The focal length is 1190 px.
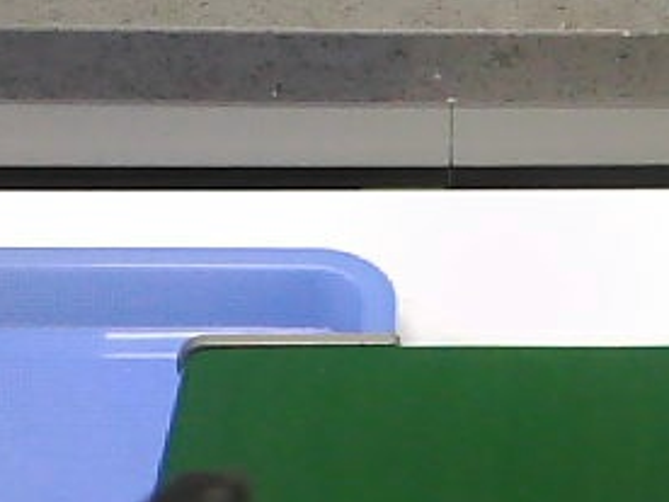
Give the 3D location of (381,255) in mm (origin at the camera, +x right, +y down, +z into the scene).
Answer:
(23, 2, 582)

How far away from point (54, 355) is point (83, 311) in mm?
23

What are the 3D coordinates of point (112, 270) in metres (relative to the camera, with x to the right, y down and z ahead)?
(-0.095, 0.009, 0.535)

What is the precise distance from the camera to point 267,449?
0.406 meters

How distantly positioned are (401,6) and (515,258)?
0.133 meters

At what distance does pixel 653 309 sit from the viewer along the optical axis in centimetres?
54.0

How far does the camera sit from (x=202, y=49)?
1.867ft

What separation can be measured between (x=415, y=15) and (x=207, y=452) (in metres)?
0.250

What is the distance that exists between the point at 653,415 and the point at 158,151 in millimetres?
316

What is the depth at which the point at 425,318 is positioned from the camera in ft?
1.792

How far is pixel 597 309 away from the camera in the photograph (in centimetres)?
54.2

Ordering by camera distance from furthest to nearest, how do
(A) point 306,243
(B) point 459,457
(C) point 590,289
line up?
(A) point 306,243 → (C) point 590,289 → (B) point 459,457

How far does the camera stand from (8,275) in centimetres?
54.0

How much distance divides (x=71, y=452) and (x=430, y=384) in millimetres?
161

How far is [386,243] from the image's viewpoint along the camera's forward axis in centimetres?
58.8

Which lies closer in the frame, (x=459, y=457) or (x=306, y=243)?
(x=459, y=457)

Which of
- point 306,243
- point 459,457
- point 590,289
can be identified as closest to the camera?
point 459,457

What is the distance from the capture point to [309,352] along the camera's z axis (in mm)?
437

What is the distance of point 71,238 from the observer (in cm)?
60.4

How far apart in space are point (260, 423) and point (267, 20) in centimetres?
22.4

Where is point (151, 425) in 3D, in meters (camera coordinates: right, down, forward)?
(-0.075, 0.072, 0.503)

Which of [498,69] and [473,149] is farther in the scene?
[473,149]

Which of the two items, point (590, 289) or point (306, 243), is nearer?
point (590, 289)
